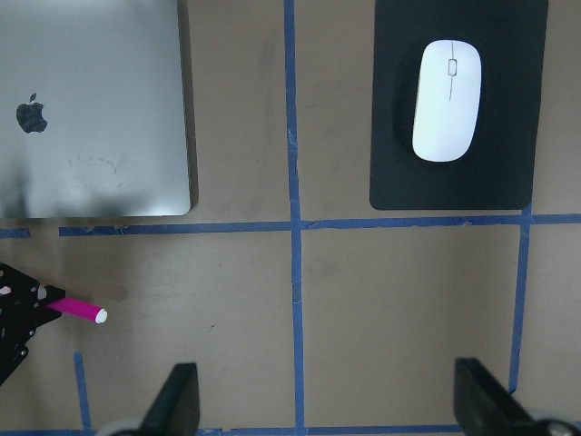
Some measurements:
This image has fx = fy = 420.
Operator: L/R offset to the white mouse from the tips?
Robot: right by 133 millimeters
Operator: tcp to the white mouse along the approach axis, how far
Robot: 249 millimeters
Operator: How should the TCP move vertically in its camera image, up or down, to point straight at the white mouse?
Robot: up
